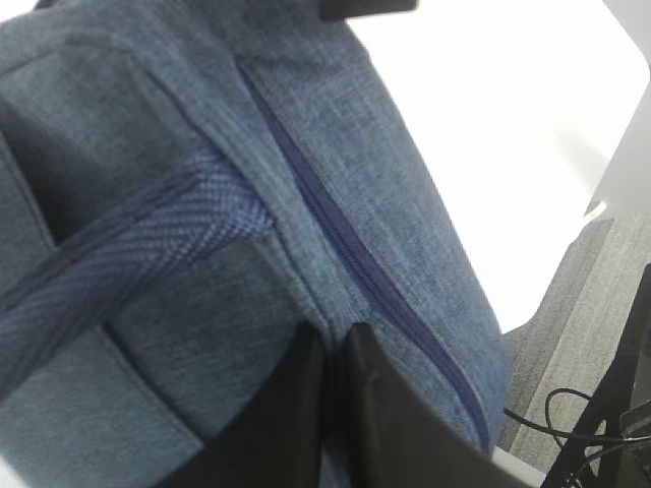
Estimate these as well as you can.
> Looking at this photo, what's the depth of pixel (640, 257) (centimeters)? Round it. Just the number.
184
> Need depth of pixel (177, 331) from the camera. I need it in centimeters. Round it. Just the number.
12
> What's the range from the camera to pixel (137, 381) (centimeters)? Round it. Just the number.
12
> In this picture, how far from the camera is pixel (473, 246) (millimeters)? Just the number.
456
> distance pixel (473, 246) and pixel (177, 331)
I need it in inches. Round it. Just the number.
15
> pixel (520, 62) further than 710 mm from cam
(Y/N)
N
